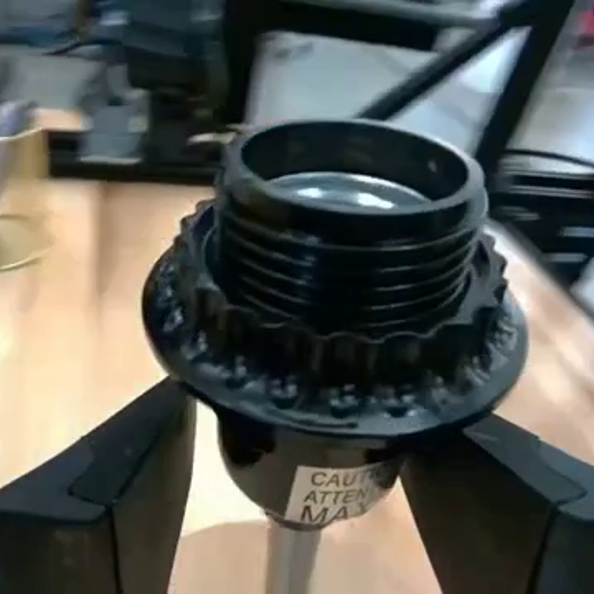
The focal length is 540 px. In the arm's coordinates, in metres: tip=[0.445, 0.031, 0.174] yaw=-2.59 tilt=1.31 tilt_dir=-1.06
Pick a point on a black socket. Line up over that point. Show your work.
Black socket: pixel (347, 248)
Where the gripper would land: (293, 394)
Offset right in the image ≈ -0.004 m
Offset up in the image ≈ -0.021 m (as if seen from straight overhead; perspective puts the point's pixel above the landing spot)
Image right, in the arm's axes = (cos(yaw), sin(yaw)) = (cos(-2.59), sin(-2.59)) = (-0.852, -0.524)
Image up, in the arm's axes = (-sin(yaw), cos(yaw)) = (0.524, -0.852)
Move = offset right * image right + offset up * image up = -0.004 * (-0.852, -0.524) + (-0.021) * (0.524, -0.852) = (-0.008, 0.020) m
Goal = tip + move = (0.445, 0.031) + (-0.008, 0.020) = (0.437, 0.051) m
Distance to move = sqrt((-0.008)^2 + 0.020^2) = 0.022 m
Lined up to begin with (within 0.02 m)? 0.022 >= 0.02, so no
